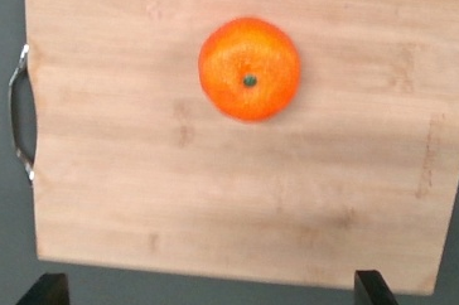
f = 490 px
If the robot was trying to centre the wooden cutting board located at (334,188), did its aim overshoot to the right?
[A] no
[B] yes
A
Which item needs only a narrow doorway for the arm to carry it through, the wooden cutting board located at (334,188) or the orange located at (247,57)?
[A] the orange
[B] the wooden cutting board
A
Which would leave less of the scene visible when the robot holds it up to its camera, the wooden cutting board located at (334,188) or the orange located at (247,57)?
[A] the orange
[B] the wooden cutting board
B
